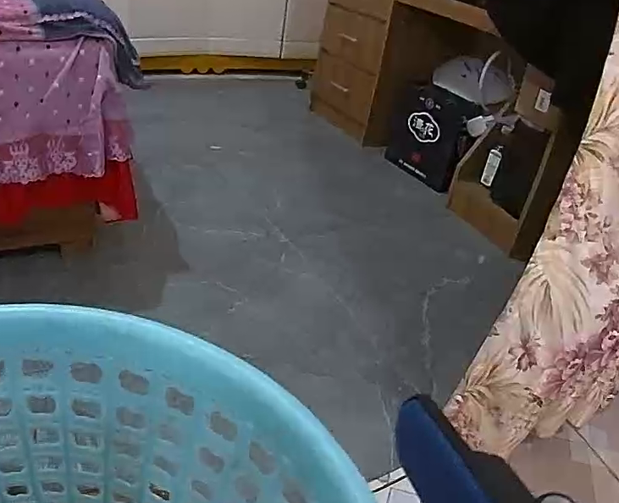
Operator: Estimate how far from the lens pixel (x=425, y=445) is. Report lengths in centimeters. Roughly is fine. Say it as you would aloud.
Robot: Ten centimetres
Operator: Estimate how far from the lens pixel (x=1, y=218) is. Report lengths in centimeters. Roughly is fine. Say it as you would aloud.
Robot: Eighty-three centimetres
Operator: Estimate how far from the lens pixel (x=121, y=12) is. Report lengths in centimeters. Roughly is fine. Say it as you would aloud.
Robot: One hundred ninety-nine centimetres
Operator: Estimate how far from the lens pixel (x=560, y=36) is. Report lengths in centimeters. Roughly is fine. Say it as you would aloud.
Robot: One hundred six centimetres
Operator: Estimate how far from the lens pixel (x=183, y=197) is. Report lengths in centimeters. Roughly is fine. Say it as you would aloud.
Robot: One hundred thirty-four centimetres
